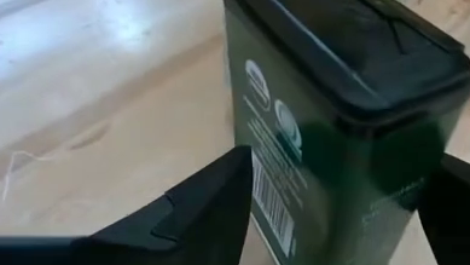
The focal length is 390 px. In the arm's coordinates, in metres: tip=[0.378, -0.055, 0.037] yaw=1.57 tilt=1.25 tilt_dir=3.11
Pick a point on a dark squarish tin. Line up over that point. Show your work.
Dark squarish tin: at (343, 107)
Going straight down, the gripper lands at: (322, 167)
Error right in the image: about -0.004 m
Error up in the image: about -0.024 m (measured parallel to the ground, though from here the point appears above the landing spot)
Image right, in the arm's axes = (cos(yaw), sin(yaw)) = (cos(1.57), sin(1.57)) = (0.001, 1.000)
Image up, in the arm's axes = (-sin(yaw), cos(yaw)) = (-1.000, 0.001)
Move = error right * image right + error up * image up = -0.004 * (0.001, 1.000) + (-0.024) * (-1.000, 0.001) = (0.024, -0.004) m
Target = tip + move = (0.378, -0.055) + (0.024, -0.004) = (0.402, -0.059) m
Length of the move = sqrt(0.024^2 + (-0.004)^2) = 0.024 m
Lined up before the move (within 0.02 m)? 0.024 >= 0.02, so no
